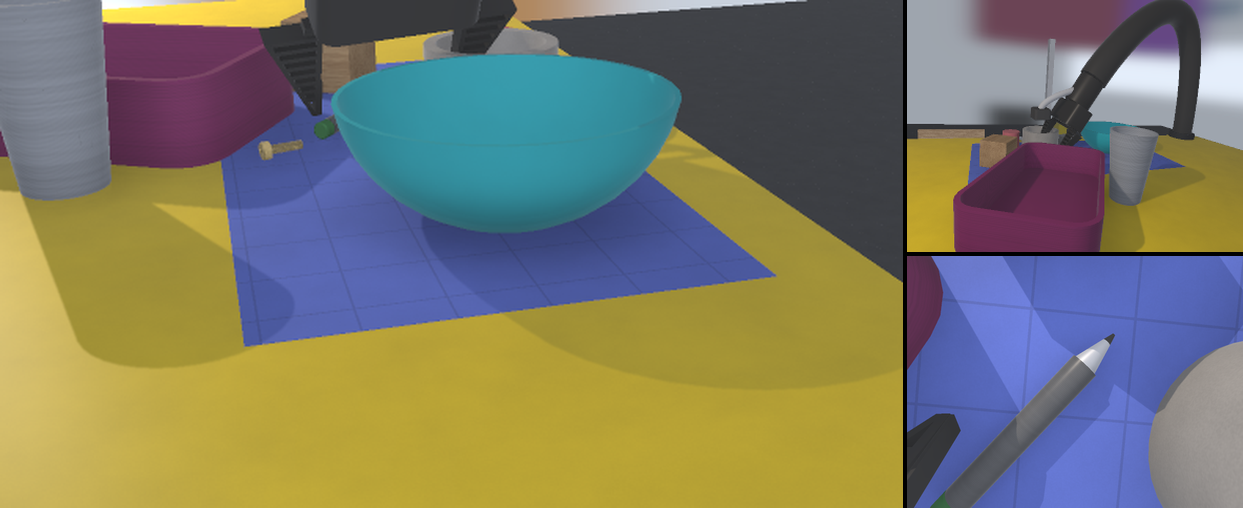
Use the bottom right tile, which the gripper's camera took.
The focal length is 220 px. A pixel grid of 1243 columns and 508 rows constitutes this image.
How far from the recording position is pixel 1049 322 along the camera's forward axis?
8.8 cm

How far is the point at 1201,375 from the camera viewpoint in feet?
0.24

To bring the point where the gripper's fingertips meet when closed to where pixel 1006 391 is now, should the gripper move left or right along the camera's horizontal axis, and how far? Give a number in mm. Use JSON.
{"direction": "left", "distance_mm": 31}

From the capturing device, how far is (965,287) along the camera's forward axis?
0.09 meters

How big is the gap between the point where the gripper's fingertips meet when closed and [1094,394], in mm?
15

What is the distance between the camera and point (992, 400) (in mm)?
88

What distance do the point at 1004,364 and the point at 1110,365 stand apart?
0.04 m

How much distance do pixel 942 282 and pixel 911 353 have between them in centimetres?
3.1

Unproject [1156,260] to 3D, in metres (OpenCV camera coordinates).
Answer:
(0.033, -0.049, 0.089)

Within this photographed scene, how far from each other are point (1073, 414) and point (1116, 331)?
0.04 m

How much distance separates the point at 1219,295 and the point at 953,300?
0.11 m

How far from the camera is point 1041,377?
8.9 centimetres

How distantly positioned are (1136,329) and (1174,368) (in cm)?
2.3

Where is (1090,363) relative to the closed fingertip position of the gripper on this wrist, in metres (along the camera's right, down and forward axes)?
(0.002, -0.021, 0.001)

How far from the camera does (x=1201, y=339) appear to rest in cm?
9.0

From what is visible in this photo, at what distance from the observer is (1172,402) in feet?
0.27

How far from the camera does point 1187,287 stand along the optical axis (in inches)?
3.53

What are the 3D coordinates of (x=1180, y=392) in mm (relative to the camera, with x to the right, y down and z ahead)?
(38, 4, 80)

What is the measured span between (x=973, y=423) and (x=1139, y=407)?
68 mm

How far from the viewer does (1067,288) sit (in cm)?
8.8

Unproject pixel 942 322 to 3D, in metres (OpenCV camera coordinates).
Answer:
(-0.052, -0.024, 0.087)
